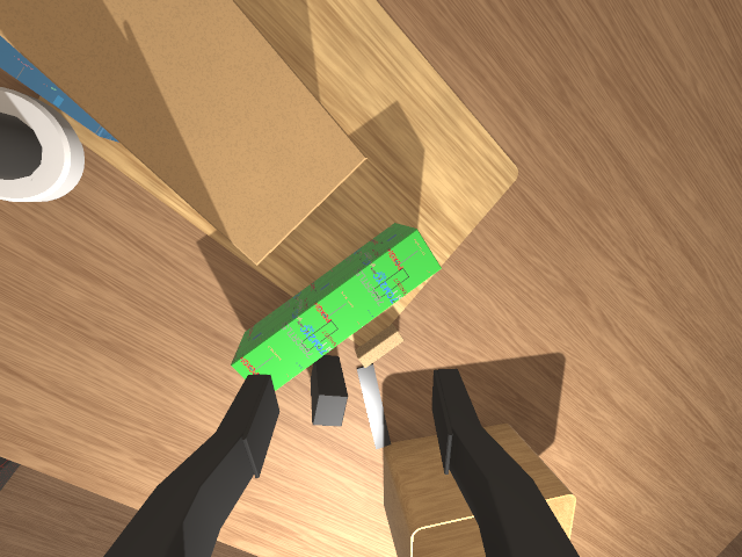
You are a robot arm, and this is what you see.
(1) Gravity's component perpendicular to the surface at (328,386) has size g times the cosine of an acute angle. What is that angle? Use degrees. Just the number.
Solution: 90
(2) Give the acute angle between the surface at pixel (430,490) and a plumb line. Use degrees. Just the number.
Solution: 0
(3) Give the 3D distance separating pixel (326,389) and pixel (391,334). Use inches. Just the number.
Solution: 3.9
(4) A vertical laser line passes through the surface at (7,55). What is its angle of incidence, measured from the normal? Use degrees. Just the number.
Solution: 0
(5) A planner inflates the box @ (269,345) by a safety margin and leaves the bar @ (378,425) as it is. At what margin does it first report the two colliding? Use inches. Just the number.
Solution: 2.9
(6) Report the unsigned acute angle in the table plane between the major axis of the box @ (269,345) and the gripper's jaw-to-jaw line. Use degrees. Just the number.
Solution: 32
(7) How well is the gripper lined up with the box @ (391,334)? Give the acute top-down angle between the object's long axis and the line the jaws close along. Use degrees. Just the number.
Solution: 31
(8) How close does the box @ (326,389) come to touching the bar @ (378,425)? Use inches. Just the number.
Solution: 1.0
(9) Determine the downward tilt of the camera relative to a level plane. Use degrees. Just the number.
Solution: 72
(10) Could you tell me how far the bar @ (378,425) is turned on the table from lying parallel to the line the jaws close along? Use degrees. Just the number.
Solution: 81
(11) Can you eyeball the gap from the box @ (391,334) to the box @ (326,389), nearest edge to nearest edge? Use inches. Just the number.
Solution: 0.8
